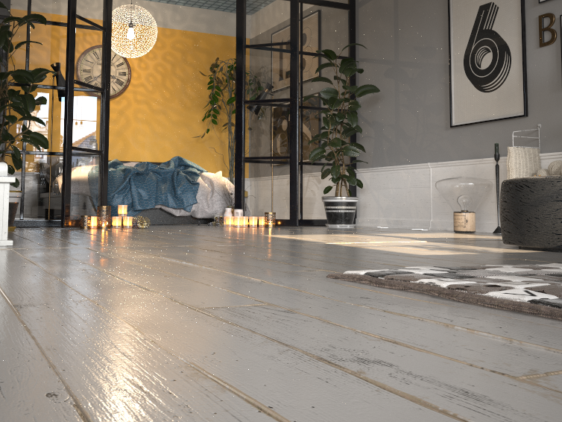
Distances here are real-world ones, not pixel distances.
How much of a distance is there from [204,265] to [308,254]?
718 mm

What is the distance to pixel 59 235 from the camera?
13.6 feet

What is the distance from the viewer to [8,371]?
76cm

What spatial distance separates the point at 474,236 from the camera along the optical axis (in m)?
4.60

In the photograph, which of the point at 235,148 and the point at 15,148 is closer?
the point at 15,148

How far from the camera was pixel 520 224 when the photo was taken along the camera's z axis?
10.4 ft

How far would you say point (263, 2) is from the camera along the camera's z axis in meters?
6.33

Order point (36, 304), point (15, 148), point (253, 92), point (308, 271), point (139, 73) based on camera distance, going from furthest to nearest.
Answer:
point (139, 73)
point (253, 92)
point (15, 148)
point (308, 271)
point (36, 304)

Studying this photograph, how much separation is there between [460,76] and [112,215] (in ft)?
11.3

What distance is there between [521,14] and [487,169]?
4.05 ft

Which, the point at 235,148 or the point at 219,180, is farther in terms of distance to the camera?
the point at 219,180

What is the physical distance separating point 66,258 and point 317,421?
75.5 inches

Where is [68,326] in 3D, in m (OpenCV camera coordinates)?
(-0.34, 0.18, 1.06)

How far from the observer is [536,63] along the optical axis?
4962mm

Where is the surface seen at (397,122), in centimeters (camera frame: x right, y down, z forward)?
(113, -86, 643)

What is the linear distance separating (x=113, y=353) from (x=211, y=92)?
8.33m

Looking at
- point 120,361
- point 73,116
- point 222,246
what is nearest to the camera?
point 120,361

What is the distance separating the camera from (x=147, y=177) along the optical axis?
6537 millimetres

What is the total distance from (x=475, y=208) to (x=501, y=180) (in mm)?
318

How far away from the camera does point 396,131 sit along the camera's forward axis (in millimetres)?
6439

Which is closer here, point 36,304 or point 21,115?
point 36,304

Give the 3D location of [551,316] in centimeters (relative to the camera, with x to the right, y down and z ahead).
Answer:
(47, 18, 120)

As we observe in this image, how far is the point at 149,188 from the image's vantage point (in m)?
6.45
